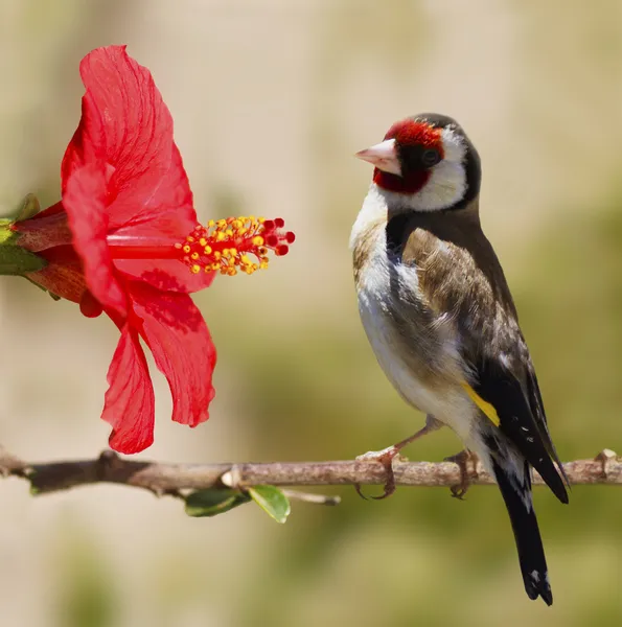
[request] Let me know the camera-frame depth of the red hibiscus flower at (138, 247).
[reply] 39.1 cm
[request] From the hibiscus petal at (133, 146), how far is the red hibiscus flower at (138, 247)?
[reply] 2.6 cm
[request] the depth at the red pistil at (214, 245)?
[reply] 38.9 cm
